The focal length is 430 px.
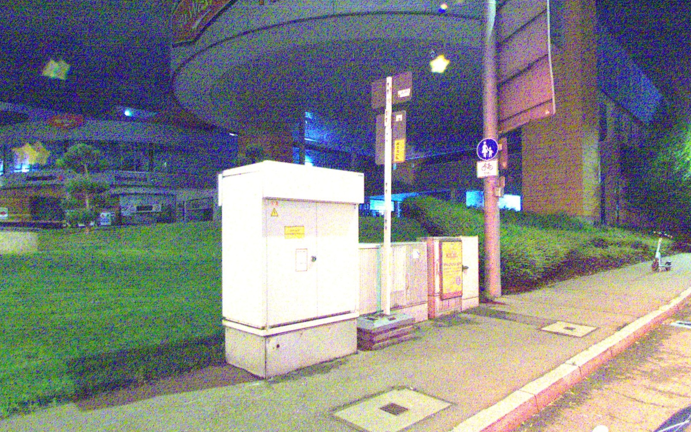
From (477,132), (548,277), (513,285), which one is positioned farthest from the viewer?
(477,132)

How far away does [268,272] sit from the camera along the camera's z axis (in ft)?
12.6

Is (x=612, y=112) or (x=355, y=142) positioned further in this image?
(x=355, y=142)

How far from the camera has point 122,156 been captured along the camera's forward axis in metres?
57.4

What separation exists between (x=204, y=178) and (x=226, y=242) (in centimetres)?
5002

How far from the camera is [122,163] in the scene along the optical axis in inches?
2260

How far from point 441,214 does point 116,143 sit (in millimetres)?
52270

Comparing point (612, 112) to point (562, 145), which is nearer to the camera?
point (562, 145)

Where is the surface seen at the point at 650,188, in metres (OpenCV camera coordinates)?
(20.66, -1.80, 31.22)

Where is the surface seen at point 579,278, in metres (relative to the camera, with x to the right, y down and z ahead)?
(5.96, 1.55, 11.58)

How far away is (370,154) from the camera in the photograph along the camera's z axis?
59.5 metres

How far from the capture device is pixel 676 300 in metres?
8.44

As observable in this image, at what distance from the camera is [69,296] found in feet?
16.6

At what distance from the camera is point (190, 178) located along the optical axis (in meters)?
50.2

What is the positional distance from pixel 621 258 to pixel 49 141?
5209cm

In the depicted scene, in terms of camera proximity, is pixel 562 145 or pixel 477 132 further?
pixel 477 132

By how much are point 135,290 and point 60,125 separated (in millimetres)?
49712

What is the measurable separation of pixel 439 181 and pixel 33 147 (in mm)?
48221

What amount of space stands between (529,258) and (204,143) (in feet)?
157

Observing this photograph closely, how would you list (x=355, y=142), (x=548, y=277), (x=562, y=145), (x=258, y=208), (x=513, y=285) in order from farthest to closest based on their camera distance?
(x=355, y=142) > (x=562, y=145) > (x=548, y=277) > (x=513, y=285) > (x=258, y=208)

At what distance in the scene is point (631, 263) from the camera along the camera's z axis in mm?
16557

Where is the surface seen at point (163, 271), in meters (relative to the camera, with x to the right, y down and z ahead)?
(-2.99, 0.87, 6.87)

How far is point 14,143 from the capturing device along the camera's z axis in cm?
4811
